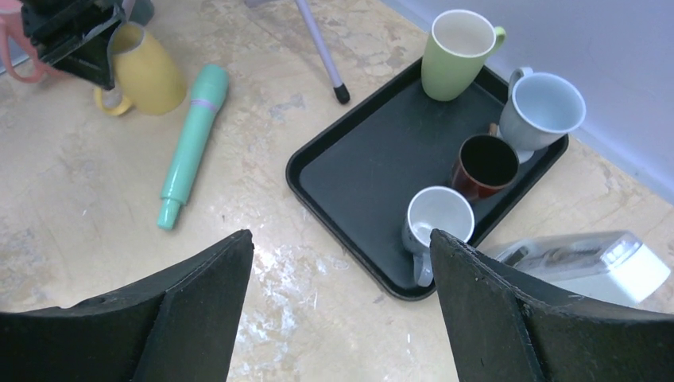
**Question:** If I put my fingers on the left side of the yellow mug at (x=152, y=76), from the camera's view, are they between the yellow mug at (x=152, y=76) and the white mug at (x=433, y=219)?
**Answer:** no

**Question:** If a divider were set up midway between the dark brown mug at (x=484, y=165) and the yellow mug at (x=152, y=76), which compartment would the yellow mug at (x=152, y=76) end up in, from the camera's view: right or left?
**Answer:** left

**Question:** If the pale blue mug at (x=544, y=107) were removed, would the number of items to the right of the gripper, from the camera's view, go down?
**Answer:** yes

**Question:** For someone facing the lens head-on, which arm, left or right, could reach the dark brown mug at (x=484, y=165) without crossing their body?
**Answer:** left

